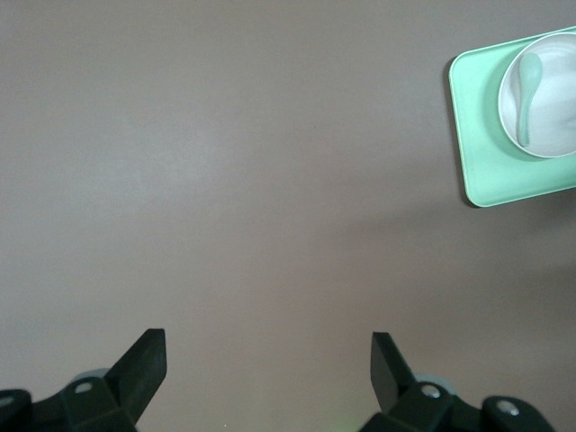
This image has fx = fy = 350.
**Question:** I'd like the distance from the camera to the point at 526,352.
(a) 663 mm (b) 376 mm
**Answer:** a

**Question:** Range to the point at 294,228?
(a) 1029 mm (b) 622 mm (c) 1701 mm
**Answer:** b

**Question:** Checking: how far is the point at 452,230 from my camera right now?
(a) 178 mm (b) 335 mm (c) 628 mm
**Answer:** c

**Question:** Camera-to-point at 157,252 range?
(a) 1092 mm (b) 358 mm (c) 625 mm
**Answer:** c

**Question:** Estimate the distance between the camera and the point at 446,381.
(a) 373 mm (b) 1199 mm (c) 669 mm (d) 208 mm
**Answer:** c

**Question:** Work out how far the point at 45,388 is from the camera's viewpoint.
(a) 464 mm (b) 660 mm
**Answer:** b

